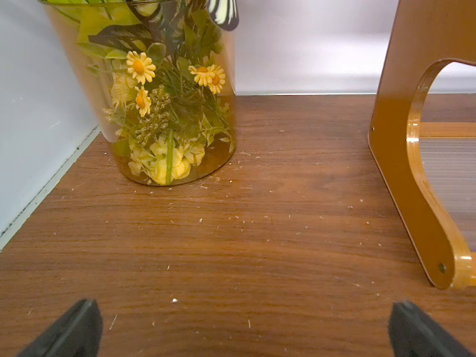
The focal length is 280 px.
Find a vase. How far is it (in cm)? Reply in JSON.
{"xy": [149, 53], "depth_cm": 22.4}
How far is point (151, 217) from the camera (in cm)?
26.9
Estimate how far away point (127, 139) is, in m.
0.276
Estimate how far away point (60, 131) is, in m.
0.363
